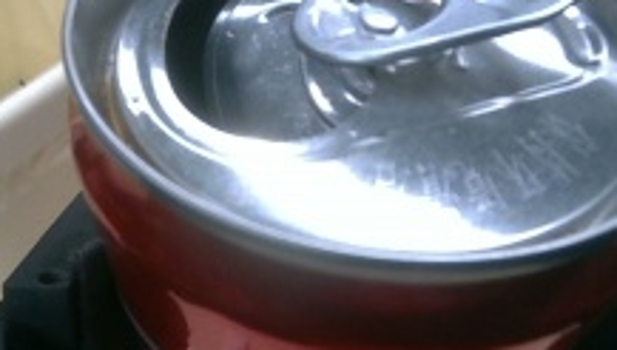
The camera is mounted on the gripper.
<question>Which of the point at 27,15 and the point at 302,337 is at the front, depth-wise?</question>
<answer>point at 302,337</answer>
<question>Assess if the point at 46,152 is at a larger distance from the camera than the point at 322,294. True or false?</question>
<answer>True</answer>
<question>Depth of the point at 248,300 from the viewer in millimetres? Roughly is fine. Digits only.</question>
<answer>58</answer>
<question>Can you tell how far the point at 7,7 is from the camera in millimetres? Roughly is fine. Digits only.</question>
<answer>314</answer>
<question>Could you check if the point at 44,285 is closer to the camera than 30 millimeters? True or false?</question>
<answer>False</answer>
